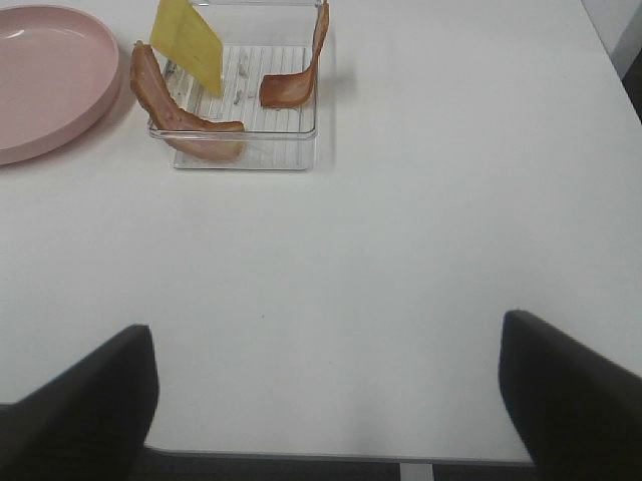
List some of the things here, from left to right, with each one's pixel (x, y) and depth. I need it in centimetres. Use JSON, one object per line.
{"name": "pink plate", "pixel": [58, 65], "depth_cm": 49.5}
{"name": "yellow sponge", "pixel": [179, 32], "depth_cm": 45.0}
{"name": "brown wooden spatula", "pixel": [293, 89], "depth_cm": 46.5}

